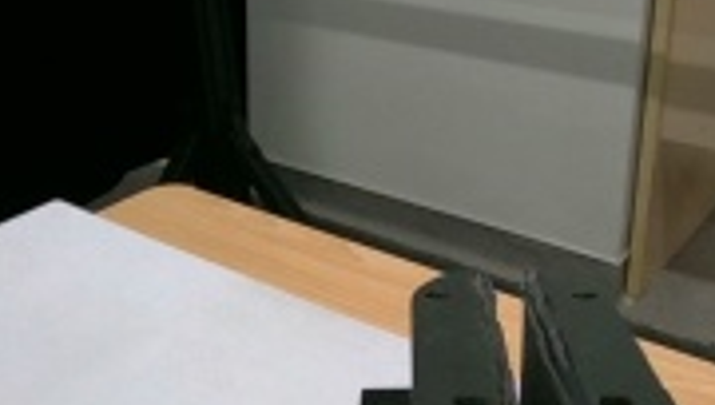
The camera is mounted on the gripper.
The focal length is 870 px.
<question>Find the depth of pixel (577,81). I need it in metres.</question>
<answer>about 1.519 m</answer>
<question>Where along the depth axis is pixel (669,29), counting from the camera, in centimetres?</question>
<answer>about 140.2 cm</answer>
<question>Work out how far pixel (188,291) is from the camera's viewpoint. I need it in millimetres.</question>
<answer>about 522 mm</answer>
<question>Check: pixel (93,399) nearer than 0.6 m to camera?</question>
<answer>yes</answer>
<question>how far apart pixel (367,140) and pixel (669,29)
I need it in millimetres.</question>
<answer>about 690 mm</answer>
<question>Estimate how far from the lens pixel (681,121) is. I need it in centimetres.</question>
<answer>about 145.1 cm</answer>
